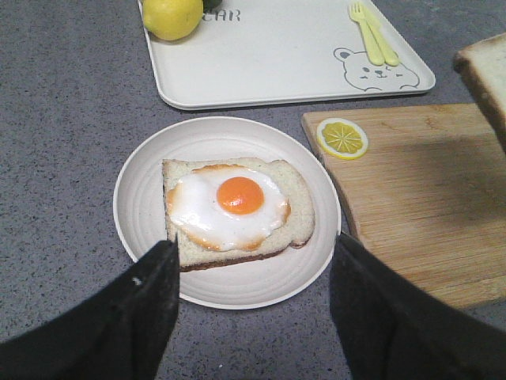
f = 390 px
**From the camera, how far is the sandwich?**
Maybe 13.1 inches.

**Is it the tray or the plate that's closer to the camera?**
The plate is closer to the camera.

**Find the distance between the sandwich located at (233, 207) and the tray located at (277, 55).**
Estimated: 10.8 inches.

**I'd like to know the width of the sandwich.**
5.2 inches wide.

